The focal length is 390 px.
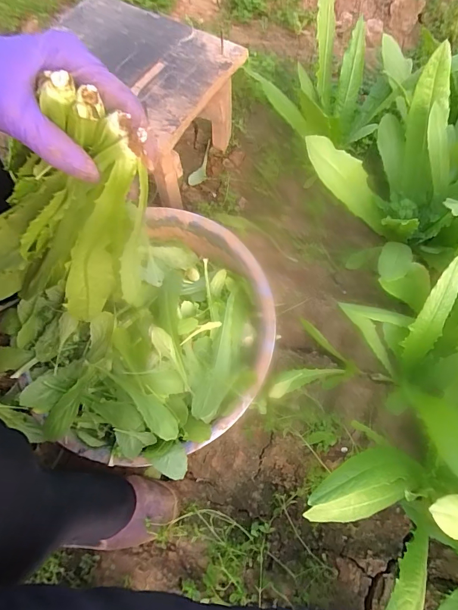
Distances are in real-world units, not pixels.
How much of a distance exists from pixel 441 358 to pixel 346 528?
28.4 centimetres

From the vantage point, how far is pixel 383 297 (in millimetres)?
643

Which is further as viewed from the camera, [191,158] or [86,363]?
[191,158]

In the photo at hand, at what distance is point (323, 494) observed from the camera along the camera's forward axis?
397 mm

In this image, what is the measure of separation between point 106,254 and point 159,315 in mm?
174

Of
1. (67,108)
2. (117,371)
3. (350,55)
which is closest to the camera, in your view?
(67,108)

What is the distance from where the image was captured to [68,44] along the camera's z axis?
0.865ft

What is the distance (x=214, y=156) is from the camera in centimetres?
79.2

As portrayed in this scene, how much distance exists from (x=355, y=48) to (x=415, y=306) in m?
0.45

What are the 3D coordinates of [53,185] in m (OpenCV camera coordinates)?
(-0.133, -0.089, 0.316)

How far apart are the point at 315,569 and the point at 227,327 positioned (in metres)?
0.36

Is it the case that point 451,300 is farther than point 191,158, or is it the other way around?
point 191,158

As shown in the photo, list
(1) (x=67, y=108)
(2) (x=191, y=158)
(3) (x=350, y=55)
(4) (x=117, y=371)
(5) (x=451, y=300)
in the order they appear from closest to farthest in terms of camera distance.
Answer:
(1) (x=67, y=108) < (5) (x=451, y=300) < (4) (x=117, y=371) < (3) (x=350, y=55) < (2) (x=191, y=158)

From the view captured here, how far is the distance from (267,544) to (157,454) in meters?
0.21

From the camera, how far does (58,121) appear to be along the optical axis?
0.26m

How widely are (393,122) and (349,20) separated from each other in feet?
1.49

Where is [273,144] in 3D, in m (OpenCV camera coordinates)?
(0.089, -0.309, 0.779)

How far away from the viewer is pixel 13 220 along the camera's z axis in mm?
371

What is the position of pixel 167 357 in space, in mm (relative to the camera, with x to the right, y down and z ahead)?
(-81, 72, 516)

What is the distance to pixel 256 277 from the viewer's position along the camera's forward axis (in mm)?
565

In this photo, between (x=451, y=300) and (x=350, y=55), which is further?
(x=350, y=55)

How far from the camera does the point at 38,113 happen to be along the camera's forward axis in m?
0.26

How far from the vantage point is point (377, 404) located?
57.1 centimetres
